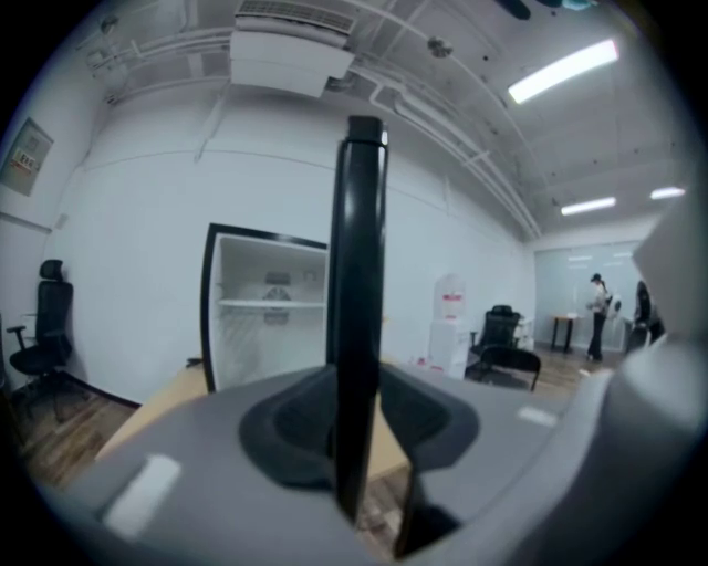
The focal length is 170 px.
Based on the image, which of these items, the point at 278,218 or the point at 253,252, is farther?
the point at 278,218

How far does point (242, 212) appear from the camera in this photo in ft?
3.257

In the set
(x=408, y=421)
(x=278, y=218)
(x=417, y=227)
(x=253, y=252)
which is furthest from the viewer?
(x=417, y=227)

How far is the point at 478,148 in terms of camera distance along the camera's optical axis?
4.375 feet

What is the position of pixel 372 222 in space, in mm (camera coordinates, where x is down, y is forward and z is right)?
(-39, 104, 11)

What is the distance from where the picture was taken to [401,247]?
5.059ft

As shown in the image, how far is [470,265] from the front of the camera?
6.740ft

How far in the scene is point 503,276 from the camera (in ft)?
8.423

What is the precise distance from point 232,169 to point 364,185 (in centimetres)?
150.0

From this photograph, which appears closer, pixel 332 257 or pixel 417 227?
pixel 332 257

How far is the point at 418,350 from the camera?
1580 mm

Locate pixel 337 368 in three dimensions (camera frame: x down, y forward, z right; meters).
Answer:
(0.055, 0.101, -0.011)

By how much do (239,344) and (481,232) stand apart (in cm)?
321.5

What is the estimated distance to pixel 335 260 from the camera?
0.104 meters

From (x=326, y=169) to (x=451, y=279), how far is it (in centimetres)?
160.5

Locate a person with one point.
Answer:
(597,314)

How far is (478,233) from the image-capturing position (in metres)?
2.220

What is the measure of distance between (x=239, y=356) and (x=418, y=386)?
643mm
